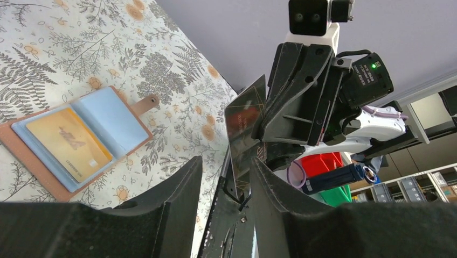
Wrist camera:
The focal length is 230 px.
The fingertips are 21.7 centimeters off the table.
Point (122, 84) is 0.0 centimeters above the table.
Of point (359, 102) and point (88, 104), point (88, 104) is lower.
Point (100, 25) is 0.0 centimeters above the table.
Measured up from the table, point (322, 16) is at 30.2 centimeters.
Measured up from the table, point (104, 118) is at 1.5 centimeters.
